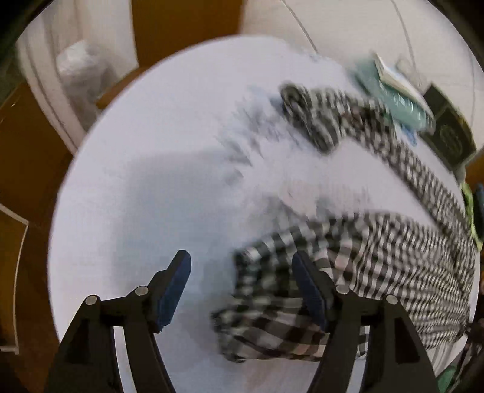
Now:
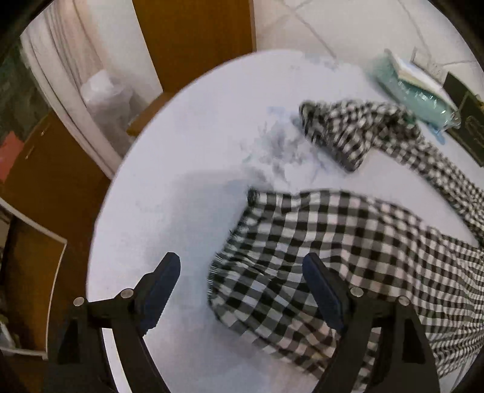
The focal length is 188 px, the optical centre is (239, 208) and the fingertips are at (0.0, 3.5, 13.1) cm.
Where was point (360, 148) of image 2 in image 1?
[336, 134]
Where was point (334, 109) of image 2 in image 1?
[315, 95]
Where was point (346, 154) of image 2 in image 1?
[323, 138]
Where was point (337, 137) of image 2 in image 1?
[316, 121]
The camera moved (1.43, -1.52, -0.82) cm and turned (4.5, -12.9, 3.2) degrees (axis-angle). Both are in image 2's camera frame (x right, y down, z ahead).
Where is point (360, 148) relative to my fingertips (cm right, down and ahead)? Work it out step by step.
Same point in image 1: (336, 134)
Lens distortion: too large to triangulate
Estimated depth ≈ 17.7 cm
Right of the camera ≈ 14.0 cm
Down from the camera ≈ -7.0 cm
Offset = (right, down, depth) − fingertips = (14.0, -7.0, 17.7) − (0.0, 3.5, 13.1) = (14.0, -10.5, 4.6) cm
Between the fingers? no
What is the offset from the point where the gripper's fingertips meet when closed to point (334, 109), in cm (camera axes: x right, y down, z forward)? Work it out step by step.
Same point in image 1: (315, 95)
Lens distortion: too large to triangulate
Estimated depth ≈ 19.5 cm
Right of the camera ≈ 12.3 cm
Down from the camera ≈ -12.8 cm
Offset = (right, down, depth) − fingertips = (12.3, -12.8, 19.5) − (0.0, 3.5, 13.1) = (12.3, -16.3, 6.4) cm
Between the fingers? no
